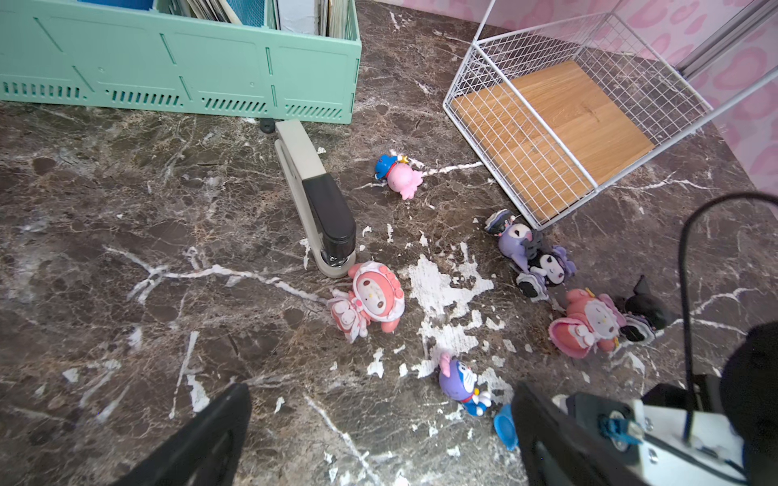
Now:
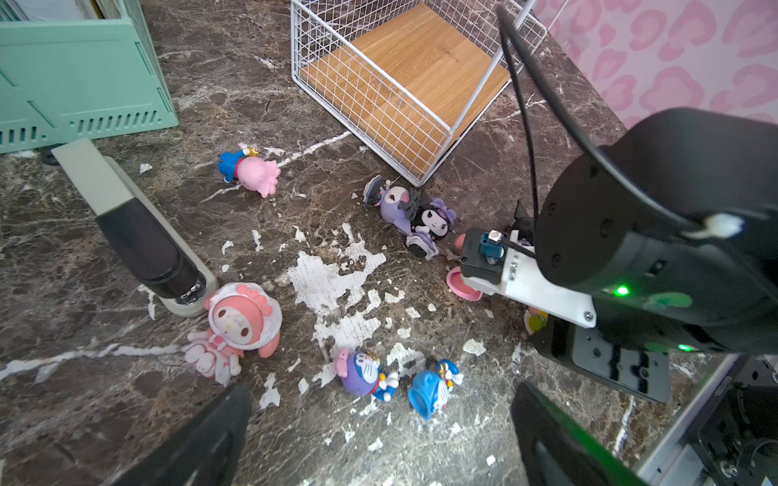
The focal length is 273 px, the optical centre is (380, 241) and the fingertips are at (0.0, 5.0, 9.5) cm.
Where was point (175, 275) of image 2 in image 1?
[348, 241]
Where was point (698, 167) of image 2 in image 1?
out of view
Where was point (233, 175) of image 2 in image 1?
[384, 174]
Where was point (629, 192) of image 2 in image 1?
out of view
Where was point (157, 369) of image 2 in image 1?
[301, 308]
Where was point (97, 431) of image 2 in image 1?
[255, 338]
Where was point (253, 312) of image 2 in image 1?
[388, 290]
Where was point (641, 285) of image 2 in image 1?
out of view
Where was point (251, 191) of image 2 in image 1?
[393, 191]
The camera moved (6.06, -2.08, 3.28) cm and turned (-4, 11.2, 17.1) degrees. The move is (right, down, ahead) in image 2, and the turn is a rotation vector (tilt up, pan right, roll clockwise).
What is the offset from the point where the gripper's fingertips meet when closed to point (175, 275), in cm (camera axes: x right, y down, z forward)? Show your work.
In image 1: (348, 241)
Lens distortion: small
Without the rotation = (348, 241) rotated by (4, -11.2, -17.1) degrees = (291, 240)
Disparity in x = 291 - 175 = 116 px
Pixels from centre = 291 - 380 = -89 px
Depth = (focal length × move right - pixels from centre × move ahead) / disparity = (273 × 6.06 - (-89) × 3.28) / 116 = (1654.38 - (-291.92)) / 116 = 1946.3 / 116 = 16.8 cm
Right of the camera ≈ -12.7 cm
Down from the camera ≈ 1.9 cm
Offset = (right, down, depth) - fingertips = (-12.7, 1.9, 16.8) - (0.0, 5.0, 9.5) = (-12.7, -3.1, 7.3) cm
Would closing now pinch that exact spot? no
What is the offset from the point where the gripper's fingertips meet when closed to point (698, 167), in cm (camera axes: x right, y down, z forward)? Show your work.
In image 1: out of view, so can't triangulate
Depth ≈ 8.0 cm
Right of the camera ≈ 9.4 cm
Down from the camera ≈ -2.0 cm
Offset = (right, down, depth) - fingertips = (9.4, -2.0, 8.0) - (0.0, 5.0, 9.5) = (9.4, -7.0, -1.5) cm
Would closing now pinch that exact spot? no
